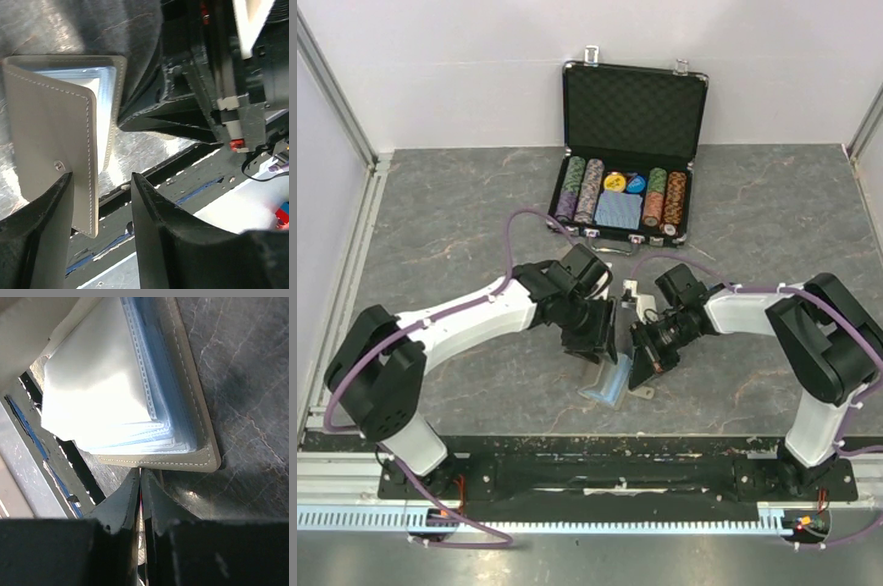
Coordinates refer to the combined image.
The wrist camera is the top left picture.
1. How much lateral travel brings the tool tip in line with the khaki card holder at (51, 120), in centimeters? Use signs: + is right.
-2.8
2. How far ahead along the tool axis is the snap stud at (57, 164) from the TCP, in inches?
0.4
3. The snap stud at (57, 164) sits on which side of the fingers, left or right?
left
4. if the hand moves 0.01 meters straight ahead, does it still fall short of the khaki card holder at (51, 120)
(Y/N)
Y
